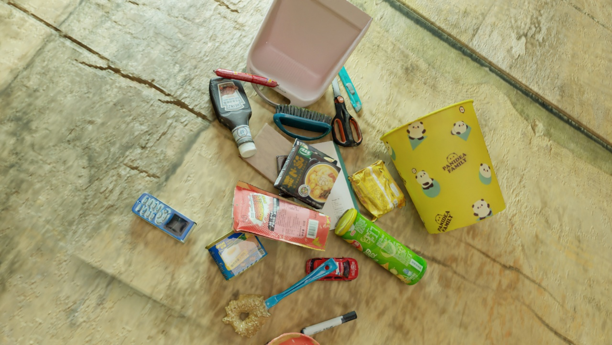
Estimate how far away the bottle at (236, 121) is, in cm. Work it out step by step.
Edge pixels: (222, 77), (248, 157)
Real size parallel to the image plane ~ 18.8 cm
Size in pixels = sqrt((248 - 222)**2 + (157 - 77)**2) = 84 px
Focal length ~ 440 px
Distance = focal length * real size / size in pixels = 440 * 18.8 / 84 = 98.5 cm
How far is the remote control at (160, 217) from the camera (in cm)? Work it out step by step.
Edge pixels: (136, 200), (189, 233)
Real size parallel to the image plane ~ 12.6 cm
Size in pixels = sqrt((189 - 136)**2 + (233 - 200)**2) = 62 px
Distance = focal length * real size / size in pixels = 440 * 12.6 / 62 = 89.4 cm
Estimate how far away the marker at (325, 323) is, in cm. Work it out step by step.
Edge pixels: (302, 333), (356, 314)
Real size parallel to the image plane ~ 12.2 cm
Size in pixels = sqrt((356 - 302)**2 + (333 - 314)**2) = 57 px
Distance = focal length * real size / size in pixels = 440 * 12.2 / 57 = 94.2 cm
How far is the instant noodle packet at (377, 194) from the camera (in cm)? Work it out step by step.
Edge pixels: (364, 168), (389, 211)
Real size parallel to the image plane ~ 12.0 cm
Size in pixels = sqrt((389 - 364)**2 + (211 - 168)**2) = 50 px
Distance = focal length * real size / size in pixels = 440 * 12.0 / 50 = 105.6 cm
